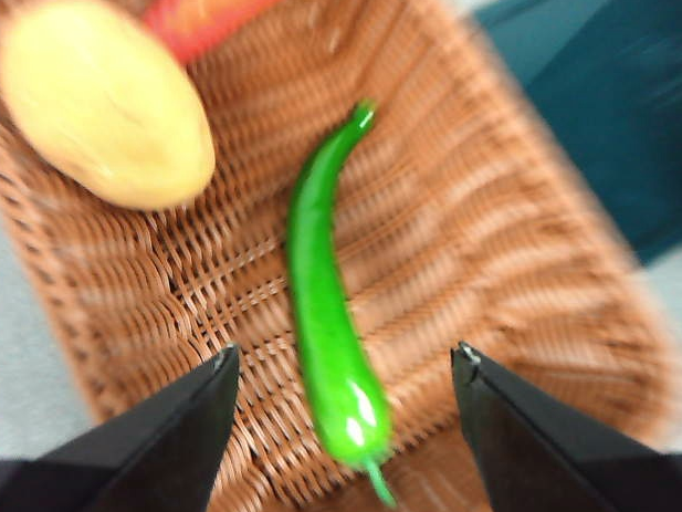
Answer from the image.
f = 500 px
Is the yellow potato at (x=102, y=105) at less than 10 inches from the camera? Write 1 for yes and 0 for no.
1
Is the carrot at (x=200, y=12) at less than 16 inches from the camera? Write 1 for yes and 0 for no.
1
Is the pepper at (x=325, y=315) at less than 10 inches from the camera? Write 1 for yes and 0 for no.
1
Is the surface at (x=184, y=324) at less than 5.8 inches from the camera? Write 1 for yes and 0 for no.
0
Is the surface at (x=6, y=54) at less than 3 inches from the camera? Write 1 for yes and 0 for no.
0
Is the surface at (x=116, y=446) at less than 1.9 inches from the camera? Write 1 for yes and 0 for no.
0
